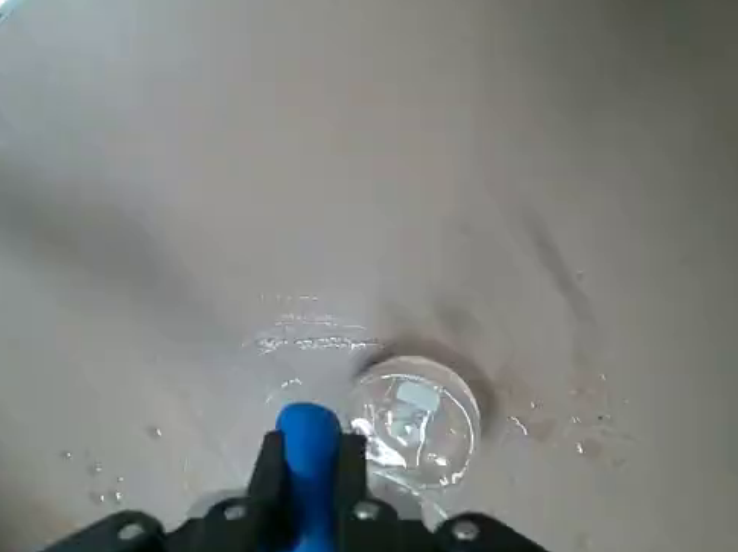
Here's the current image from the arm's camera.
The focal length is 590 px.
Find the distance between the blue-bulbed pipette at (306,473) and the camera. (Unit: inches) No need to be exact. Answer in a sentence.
It's 5 in away.
